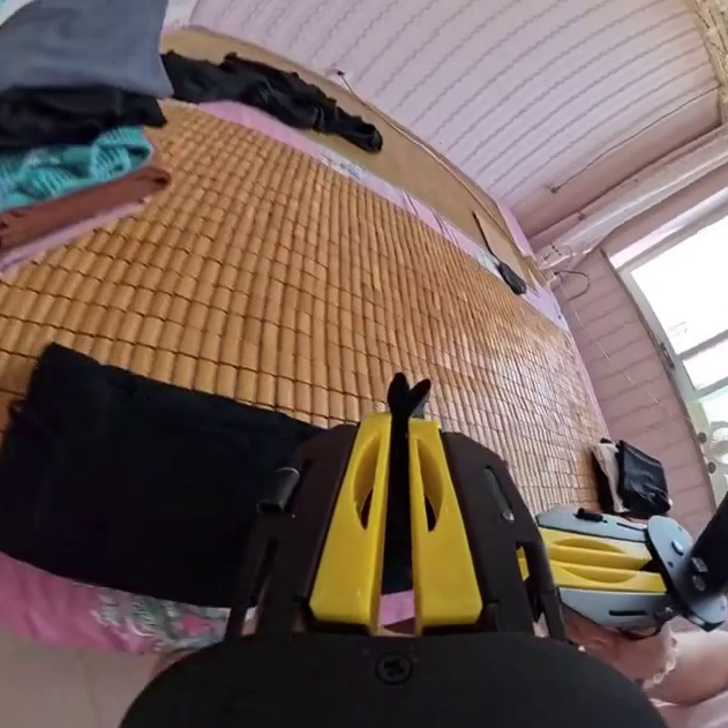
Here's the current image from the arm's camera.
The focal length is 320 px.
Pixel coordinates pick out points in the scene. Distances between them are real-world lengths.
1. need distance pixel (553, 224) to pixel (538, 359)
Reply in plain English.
The actual distance between pixel (553, 224) and pixel (538, 359) is close to 6.5 feet.
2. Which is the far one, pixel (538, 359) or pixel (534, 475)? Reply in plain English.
Between pixel (538, 359) and pixel (534, 475), the greater distance from the camera belongs to pixel (538, 359).
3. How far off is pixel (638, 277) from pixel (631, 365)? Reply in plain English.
Going straight from pixel (631, 365) to pixel (638, 277) covers 2.7 feet.
